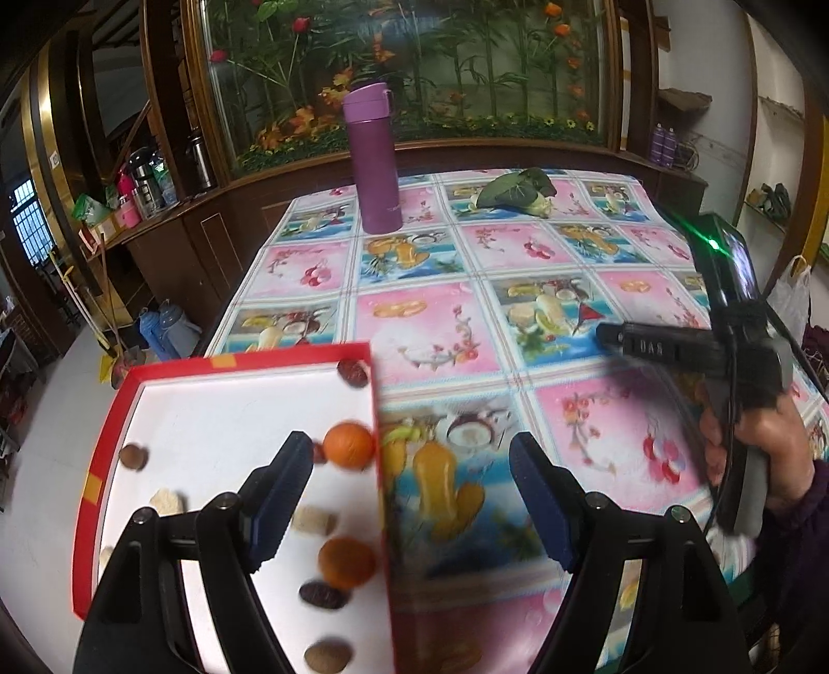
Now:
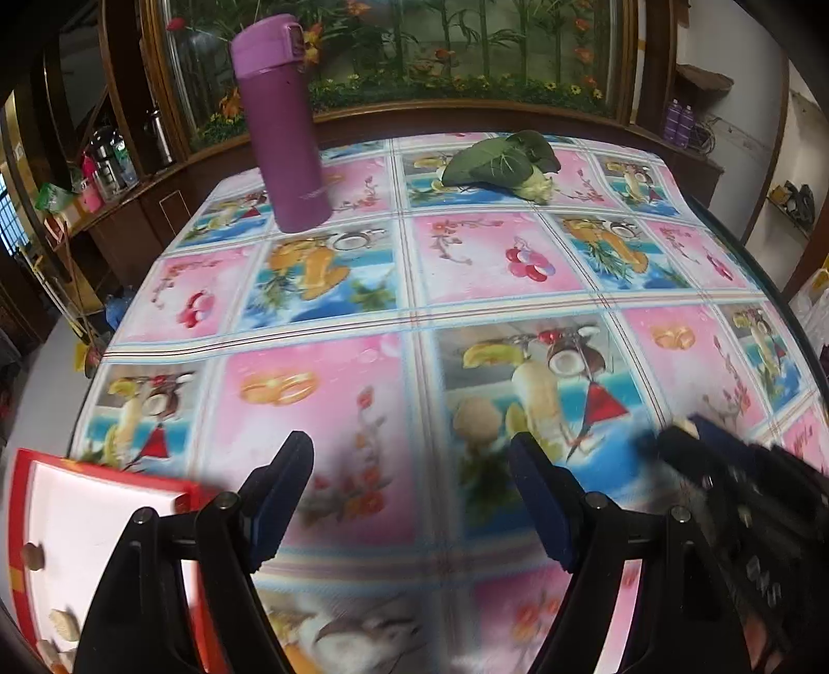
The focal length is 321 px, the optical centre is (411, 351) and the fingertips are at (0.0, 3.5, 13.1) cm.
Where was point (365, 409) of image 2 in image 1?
[458, 314]
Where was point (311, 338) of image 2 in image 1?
[415, 286]
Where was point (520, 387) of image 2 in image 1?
[541, 304]
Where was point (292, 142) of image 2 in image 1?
[384, 171]
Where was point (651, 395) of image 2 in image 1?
[620, 311]
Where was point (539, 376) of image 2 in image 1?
[551, 300]
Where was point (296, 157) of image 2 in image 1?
[386, 182]
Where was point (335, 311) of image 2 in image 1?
[427, 273]
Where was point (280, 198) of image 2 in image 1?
[369, 210]
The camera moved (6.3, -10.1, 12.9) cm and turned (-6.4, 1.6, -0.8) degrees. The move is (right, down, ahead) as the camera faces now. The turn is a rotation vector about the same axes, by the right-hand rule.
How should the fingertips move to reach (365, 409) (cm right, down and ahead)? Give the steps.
Same point in image 1: (458, 314)
Lens distortion: small
With the camera's turn undone = (458, 314) rotated by (6.4, -1.6, 0.8) degrees = (450, 278)
Shift in y = 278 - 409 = -131 px
Pixels from centre = 278 - 351 = -73 px
Depth = (focal length * move down - pixels from centre * move ahead) / shift = (321 * (-10.1) - (-73) * 12.9) / (-131) = (-3242.1 - (-941.7)) / (-131) = -2300.4 / (-131) = 17.6 cm
Right of the camera = (x - centre x) * depth / focal length = (365 - 411) * 17.6 / 321 = -2.5 cm
Down from the camera = (y - centre y) * depth / focal length = (409 - 351) * 17.6 / 321 = 3.2 cm
From the fingertips = (right, down, depth) - fingertips = (-2.5, 3.2, 17.6) - (0.0, 3.5, 13.1) = (-2.5, -0.3, 4.5) cm
Would closing now pinch that exact spot? no
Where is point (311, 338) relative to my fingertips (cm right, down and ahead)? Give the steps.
Same point in image 1: (415, 286)
Lens distortion: small
With the camera's turn undone = (415, 286) rotated by (6.4, -1.6, 0.8) degrees = (407, 248)
Shift in x = 407 - 311 = 96 px
Pixels from centre = 407 - 411 = -4 px
Depth = (focal length * move right - pixels from centre * move ahead) / shift = (321 * 6.3 - (-4) * 12.9) / 96 = (2022.3 - (-51.6)) / 96 = 2073.9 / 96 = 21.6 cm
Right of the camera ≈ -7.0 cm
Down from the camera ≈ -0.9 cm
From the fingertips = (right, down, depth) - fingertips = (-7.0, -0.9, 21.6) - (0.0, 3.5, 13.1) = (-7.0, -4.4, 8.5) cm
Would closing now pinch that exact spot? no
